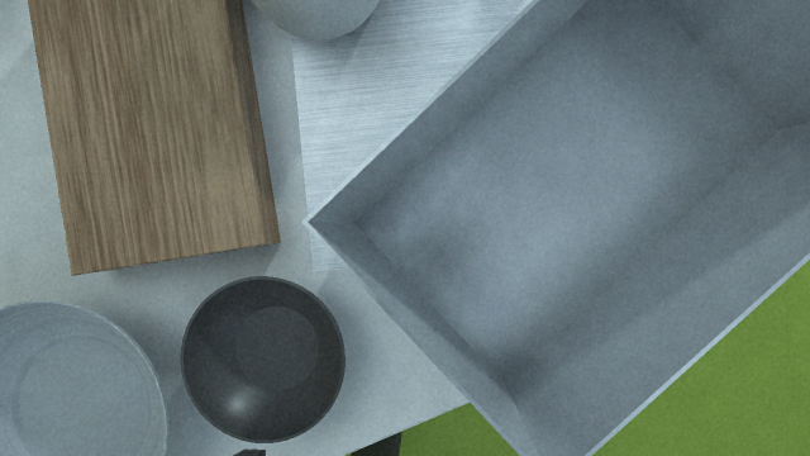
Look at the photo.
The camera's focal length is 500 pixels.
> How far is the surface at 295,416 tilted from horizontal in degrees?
54°
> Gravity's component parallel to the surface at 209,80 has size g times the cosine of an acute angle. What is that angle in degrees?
90°
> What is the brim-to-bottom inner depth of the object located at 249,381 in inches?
1.1 inches
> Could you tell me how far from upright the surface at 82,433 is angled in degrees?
90°
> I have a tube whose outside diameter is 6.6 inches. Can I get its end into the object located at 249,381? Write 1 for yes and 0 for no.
0
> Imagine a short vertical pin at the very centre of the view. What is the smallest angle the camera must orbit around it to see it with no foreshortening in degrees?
87°
